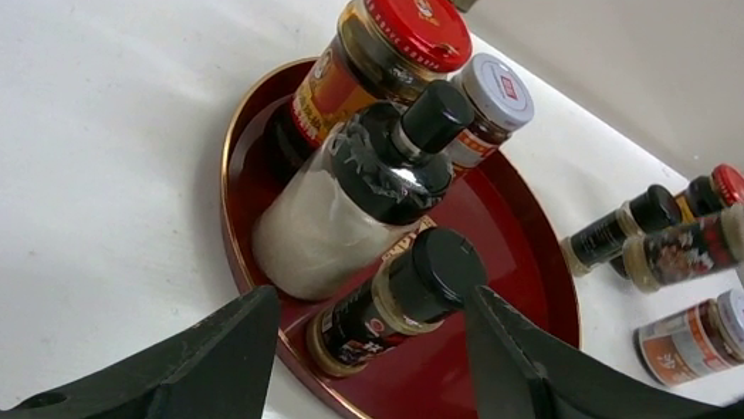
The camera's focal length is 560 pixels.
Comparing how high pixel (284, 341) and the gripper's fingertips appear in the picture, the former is lower.
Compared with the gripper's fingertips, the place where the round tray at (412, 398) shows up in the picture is lower.
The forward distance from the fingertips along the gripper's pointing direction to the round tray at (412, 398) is 53 mm.
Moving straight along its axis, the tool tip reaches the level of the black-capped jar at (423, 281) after 52 mm.
